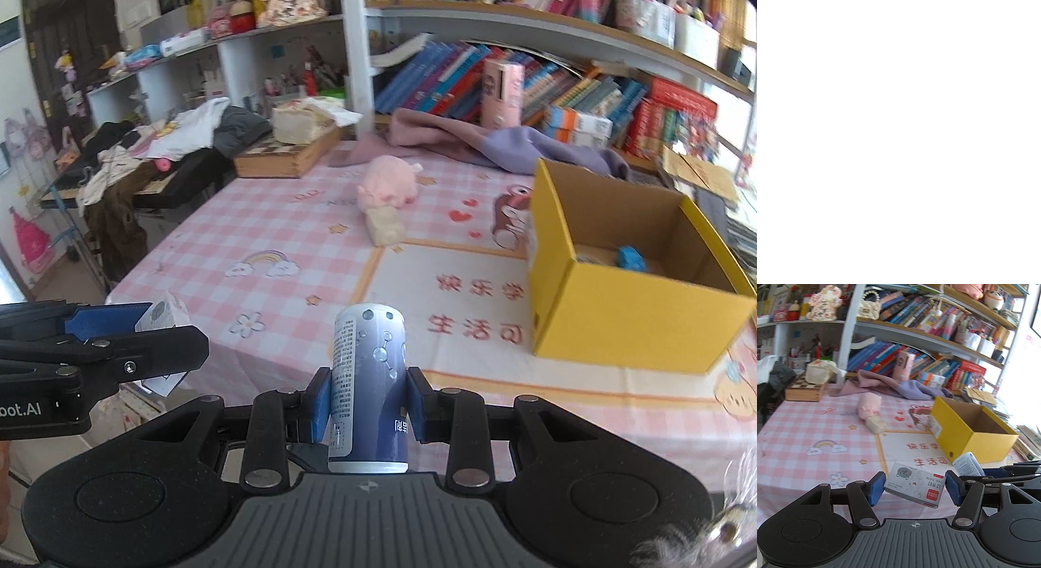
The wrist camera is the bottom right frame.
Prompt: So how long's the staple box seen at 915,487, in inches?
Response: 2.0 inches

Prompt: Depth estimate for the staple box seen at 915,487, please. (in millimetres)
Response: 138 millimetres

